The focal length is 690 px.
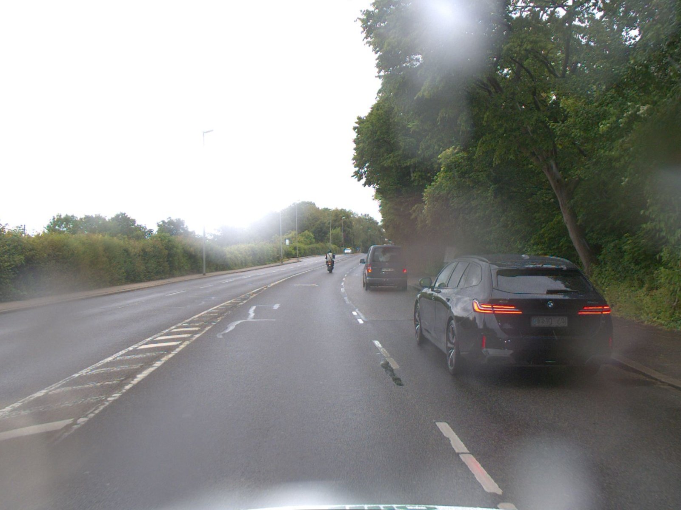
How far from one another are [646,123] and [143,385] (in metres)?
8.46

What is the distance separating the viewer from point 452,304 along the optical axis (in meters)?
7.60

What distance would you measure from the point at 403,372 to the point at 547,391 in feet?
6.45

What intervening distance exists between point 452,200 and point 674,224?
16.7 m

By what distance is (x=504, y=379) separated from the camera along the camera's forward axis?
7.44 meters

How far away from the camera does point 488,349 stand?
7506mm

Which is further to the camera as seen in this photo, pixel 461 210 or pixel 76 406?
pixel 461 210

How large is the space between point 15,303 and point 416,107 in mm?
14598

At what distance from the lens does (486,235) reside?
26.6 metres

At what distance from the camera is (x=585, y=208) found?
19064mm

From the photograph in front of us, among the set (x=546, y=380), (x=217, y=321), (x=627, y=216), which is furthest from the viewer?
(x=627, y=216)

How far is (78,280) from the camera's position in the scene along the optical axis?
1188 inches

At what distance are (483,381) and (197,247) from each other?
4872 centimetres

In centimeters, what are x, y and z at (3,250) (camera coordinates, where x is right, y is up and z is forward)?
(-1154, 14, 2362)

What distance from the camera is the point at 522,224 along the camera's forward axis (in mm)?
23274

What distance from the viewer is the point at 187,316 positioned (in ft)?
52.0

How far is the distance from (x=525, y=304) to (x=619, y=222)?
14160 mm

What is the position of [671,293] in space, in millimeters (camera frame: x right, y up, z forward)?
(6300, -696, 13024)

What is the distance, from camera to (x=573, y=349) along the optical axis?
748cm

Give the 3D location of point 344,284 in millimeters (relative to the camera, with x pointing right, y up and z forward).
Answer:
(185, -1285, 31458)

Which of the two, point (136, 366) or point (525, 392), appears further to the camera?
point (136, 366)

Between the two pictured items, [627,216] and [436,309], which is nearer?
[436,309]

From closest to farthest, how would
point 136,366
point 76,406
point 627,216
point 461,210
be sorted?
point 76,406 → point 136,366 → point 627,216 → point 461,210
